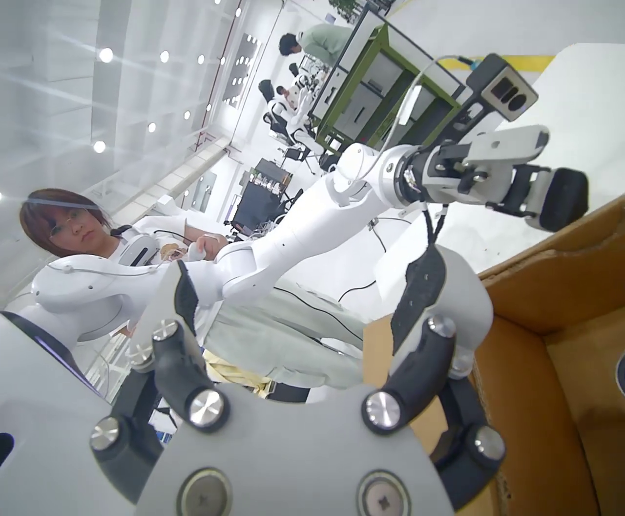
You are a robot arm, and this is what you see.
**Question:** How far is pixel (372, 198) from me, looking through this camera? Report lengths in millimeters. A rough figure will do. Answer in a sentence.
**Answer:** Pixel (372, 198) sits 318 millimetres from the camera.

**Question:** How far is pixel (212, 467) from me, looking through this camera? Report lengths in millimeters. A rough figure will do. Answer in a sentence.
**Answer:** Pixel (212, 467) sits 48 millimetres from the camera.

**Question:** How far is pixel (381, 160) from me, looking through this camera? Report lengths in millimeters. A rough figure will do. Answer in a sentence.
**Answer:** Pixel (381, 160) sits 284 millimetres from the camera.

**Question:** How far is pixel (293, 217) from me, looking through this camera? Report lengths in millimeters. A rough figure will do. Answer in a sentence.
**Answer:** Pixel (293, 217) sits 397 millimetres from the camera.

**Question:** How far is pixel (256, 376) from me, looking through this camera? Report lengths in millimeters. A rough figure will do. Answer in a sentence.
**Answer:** Pixel (256, 376) sits 1279 millimetres from the camera.

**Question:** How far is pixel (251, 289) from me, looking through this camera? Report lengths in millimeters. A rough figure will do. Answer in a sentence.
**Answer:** Pixel (251, 289) sits 447 millimetres from the camera.

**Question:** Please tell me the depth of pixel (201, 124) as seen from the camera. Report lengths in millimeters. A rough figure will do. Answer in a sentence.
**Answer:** The distance between the camera and pixel (201, 124) comes out to 5597 millimetres.

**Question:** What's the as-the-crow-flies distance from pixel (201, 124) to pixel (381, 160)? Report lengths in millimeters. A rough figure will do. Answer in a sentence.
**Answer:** The distance of pixel (201, 124) from pixel (381, 160) is about 6611 millimetres.

